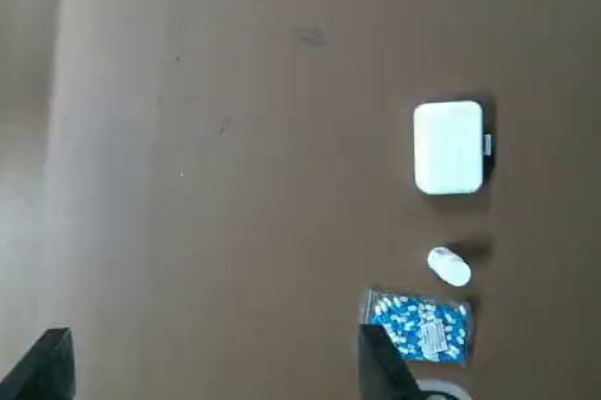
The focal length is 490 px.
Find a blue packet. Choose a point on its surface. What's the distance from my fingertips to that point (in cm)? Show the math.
Where the fingertips would meet: pixel (219, 330), depth: about 15.6 cm
Blue packet: pixel (427, 328), depth: about 62.3 cm
Ahead = object depth - fingertip depth = 62.3 - 15.6 = 46.7 cm
Right of the fingertips: about 23.8 cm
Down from the fingertips: about 16.2 cm
Distance = sqrt(ahead^2 + right^2 + down^2) = sqrt(46.7^2 + 23.8^2 + 16.2^2) = 54.9 cm
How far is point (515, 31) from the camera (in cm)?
59.2
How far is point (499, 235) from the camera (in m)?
0.62
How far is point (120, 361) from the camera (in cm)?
63.8
